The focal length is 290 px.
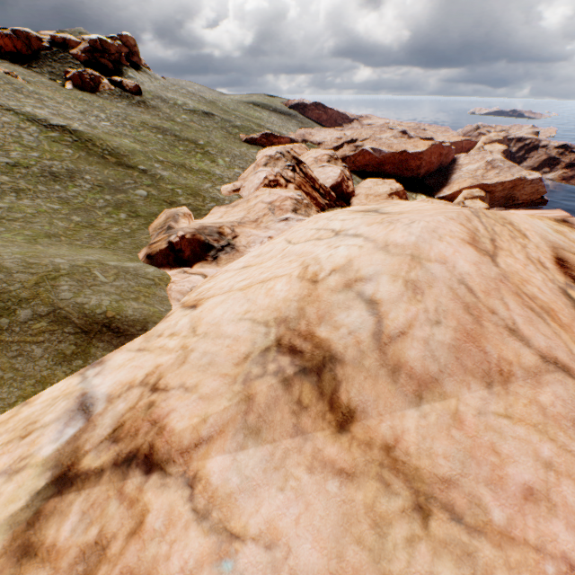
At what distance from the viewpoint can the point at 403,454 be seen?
2.73 metres

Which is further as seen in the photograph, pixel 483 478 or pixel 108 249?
pixel 108 249

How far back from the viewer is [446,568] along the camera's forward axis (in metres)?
2.15

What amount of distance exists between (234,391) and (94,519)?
1.67 meters

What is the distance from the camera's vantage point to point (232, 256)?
2569cm

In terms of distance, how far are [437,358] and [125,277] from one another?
20.1 metres

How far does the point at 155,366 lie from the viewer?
4070 millimetres

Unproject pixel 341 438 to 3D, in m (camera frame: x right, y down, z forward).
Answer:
(0.55, 1.53, 2.91)

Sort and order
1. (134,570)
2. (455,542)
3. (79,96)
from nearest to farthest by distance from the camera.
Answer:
(455,542) → (134,570) → (79,96)

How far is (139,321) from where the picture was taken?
53.4 feet

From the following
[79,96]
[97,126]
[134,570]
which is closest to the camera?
[134,570]

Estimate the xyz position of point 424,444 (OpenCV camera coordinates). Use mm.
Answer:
(1318, 1508, 2766)

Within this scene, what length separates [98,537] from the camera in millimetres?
2600

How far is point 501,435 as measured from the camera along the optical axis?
273cm

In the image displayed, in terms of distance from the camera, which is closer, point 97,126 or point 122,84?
point 97,126

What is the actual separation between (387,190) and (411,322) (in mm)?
59092

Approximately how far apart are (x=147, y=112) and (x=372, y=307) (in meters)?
70.7

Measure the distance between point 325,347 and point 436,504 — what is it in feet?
5.61

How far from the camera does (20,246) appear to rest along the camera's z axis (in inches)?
720

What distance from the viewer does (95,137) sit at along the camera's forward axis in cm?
3734

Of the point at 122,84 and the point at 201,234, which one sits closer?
the point at 201,234

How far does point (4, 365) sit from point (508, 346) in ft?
55.3

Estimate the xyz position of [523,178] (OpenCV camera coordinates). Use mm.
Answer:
(53423, -24727, 65125)
